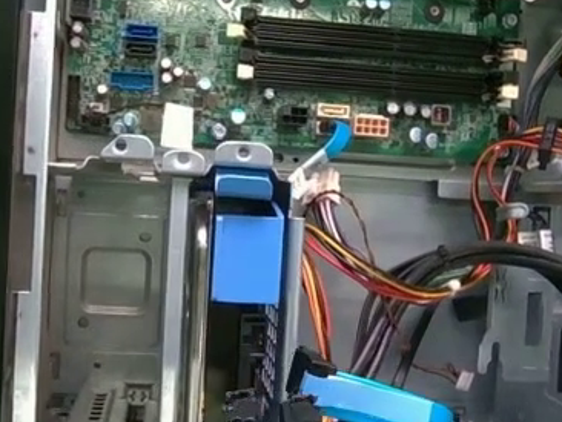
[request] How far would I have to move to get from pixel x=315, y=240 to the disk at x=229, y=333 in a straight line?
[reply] ~14.0 centimetres
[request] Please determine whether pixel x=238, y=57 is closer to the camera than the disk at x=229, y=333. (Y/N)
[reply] N
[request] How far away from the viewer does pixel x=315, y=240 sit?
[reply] ~32.4 centimetres
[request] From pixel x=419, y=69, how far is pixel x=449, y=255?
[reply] ~10.6 centimetres
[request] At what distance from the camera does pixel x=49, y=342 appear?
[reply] ~32.5 centimetres
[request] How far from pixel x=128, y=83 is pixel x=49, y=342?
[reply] ~14.8 centimetres
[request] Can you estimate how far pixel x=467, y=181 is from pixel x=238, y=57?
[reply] ~14.9 centimetres
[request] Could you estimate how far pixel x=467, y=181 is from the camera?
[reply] ~35.9 centimetres
